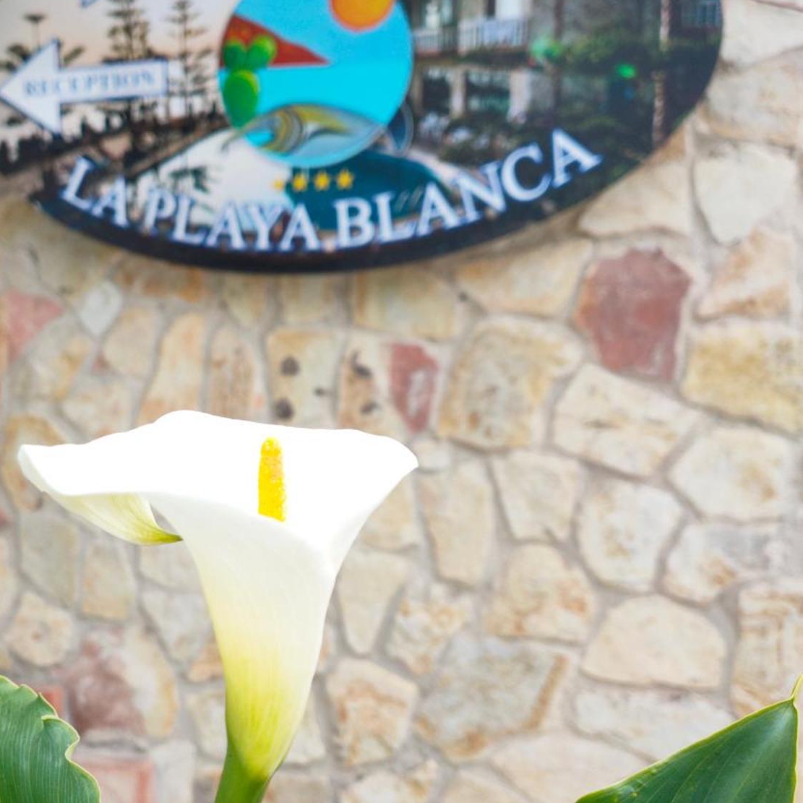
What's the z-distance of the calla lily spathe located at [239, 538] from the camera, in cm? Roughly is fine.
49
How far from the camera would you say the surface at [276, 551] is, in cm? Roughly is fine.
49
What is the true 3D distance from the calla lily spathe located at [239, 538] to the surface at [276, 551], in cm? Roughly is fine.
1
